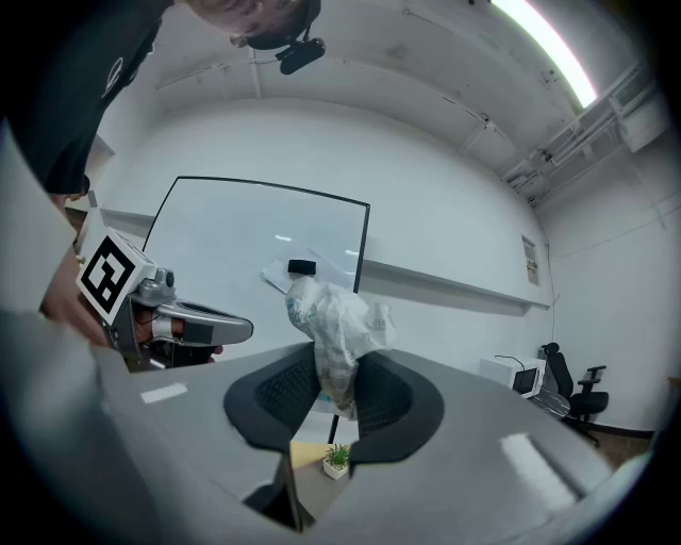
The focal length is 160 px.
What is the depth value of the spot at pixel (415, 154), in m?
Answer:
Looks like 1.184 m.
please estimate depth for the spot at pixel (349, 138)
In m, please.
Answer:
About 1.110 m from the camera.
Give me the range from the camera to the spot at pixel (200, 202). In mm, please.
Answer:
The camera is 642 mm from the spot at pixel (200, 202).
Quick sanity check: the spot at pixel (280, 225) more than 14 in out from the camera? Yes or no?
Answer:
Yes
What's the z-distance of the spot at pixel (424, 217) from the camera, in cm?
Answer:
About 101.5 cm.
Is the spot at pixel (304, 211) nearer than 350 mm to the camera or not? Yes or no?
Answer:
No
